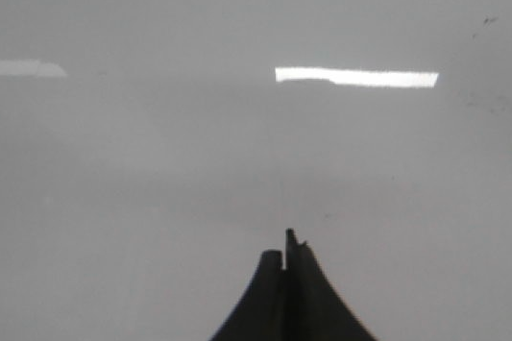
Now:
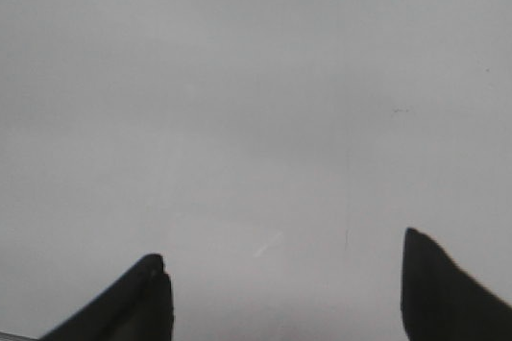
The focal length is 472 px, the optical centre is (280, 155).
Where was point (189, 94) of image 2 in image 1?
[150, 217]
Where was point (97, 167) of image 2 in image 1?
[66, 291]
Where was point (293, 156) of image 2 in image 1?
[244, 263]
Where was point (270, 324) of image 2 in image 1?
out of view
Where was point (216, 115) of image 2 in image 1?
[174, 233]
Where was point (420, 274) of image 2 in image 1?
on the gripper
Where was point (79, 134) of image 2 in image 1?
[50, 261]
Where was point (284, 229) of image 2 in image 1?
hidden
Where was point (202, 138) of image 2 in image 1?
[162, 255]
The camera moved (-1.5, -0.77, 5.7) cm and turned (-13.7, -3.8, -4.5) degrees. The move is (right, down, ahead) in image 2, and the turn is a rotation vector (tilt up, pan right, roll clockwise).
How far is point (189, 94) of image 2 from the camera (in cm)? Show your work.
Match in image 1: (150, 217)
Lens distortion: small
With the camera's turn undone = (150, 217) rotated by (13.7, 3.8, 4.5) degrees = (183, 95)
Shift in x = 183 − 189 = -6 px, too small to triangulate
Depth by eye ≈ 30.9 cm
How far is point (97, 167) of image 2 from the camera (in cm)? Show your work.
Match in image 1: (66, 291)
Lens distortion: small
With the camera's turn undone = (66, 291) rotated by (13.7, 3.8, 4.5) degrees = (104, 158)
Shift in y = 158 − 167 = -9 px, too small to triangulate
Depth by eye ≈ 34.0 cm
